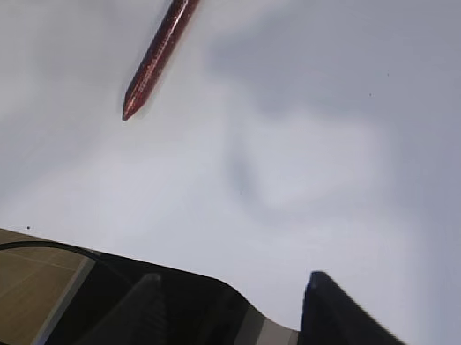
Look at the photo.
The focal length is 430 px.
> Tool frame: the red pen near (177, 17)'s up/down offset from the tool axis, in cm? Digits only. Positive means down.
-6.2
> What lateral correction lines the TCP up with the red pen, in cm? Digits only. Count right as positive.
-3.0
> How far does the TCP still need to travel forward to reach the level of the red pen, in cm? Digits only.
20.2
